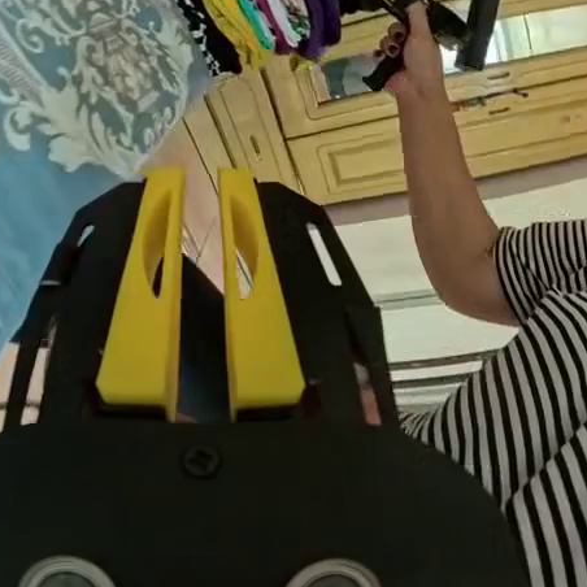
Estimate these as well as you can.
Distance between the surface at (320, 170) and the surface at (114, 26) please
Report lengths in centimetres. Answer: They're about 127.3 cm apart.
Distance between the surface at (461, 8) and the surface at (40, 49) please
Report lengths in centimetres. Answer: They're about 135.6 cm apart.
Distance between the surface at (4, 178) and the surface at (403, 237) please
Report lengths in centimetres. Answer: They're about 162.7 cm apart.
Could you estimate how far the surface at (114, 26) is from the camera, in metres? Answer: It's roughly 0.248 m from the lens.
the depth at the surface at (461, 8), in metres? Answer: Approximately 0.958 m.
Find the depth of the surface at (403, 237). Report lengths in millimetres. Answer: The camera is 1635 mm from the surface at (403, 237).
